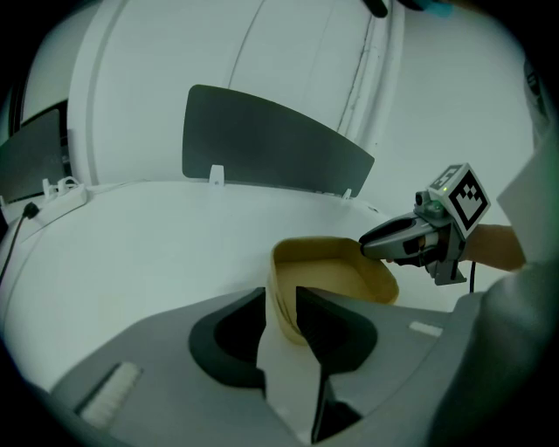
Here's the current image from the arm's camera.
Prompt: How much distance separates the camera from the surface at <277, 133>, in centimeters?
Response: It's 33.5 cm away.

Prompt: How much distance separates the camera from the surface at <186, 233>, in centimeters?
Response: It's 18.2 cm away.

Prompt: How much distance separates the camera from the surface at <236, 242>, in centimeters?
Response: It's 20.0 cm away.

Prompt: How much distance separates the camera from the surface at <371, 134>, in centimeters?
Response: It's 55.2 cm away.

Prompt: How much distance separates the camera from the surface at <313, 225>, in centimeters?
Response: It's 31.3 cm away.

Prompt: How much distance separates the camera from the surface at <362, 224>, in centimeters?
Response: It's 41.9 cm away.

